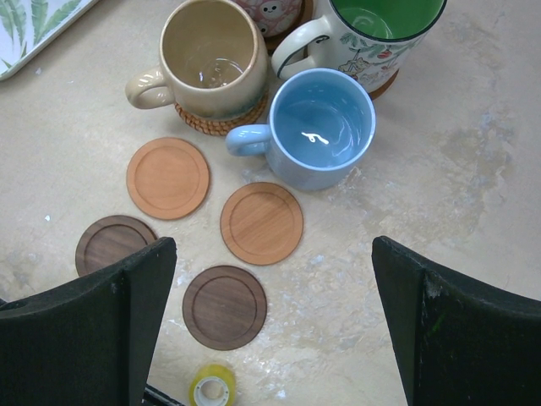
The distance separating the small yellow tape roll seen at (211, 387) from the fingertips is 27 cm.
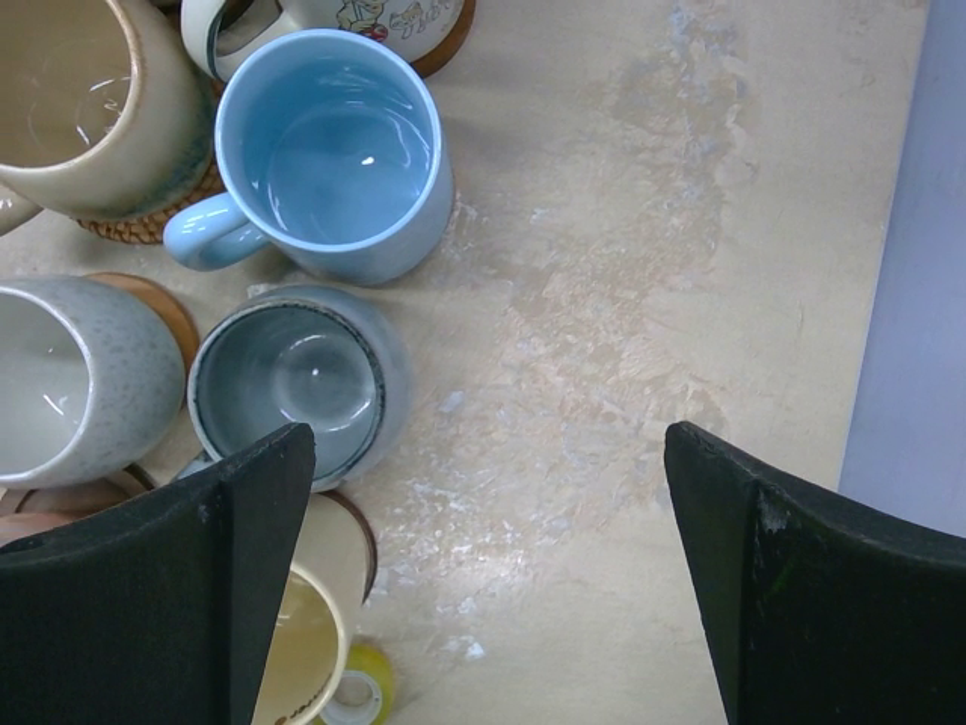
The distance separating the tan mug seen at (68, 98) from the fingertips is 28 cm.
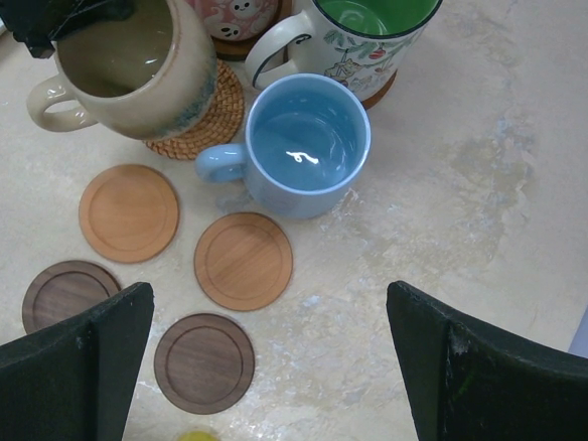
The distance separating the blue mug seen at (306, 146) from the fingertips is 25 cm.
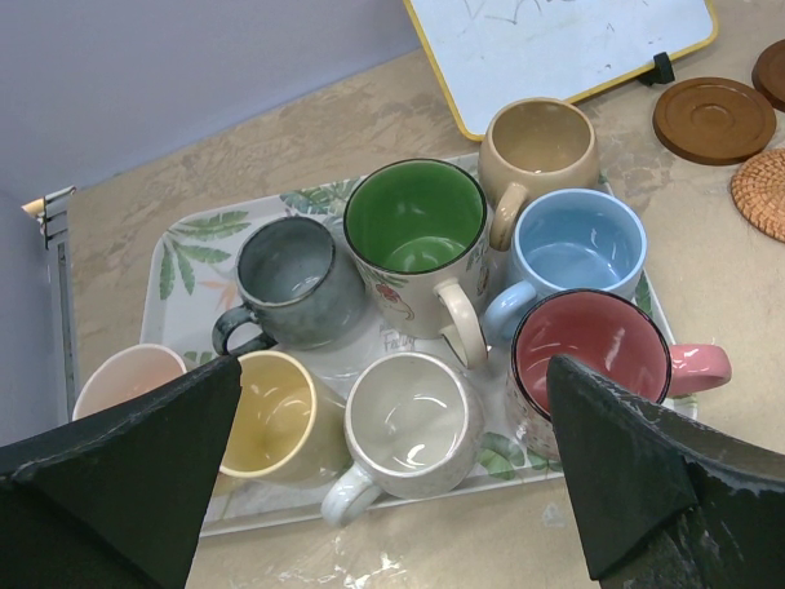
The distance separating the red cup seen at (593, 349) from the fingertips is 22 cm.
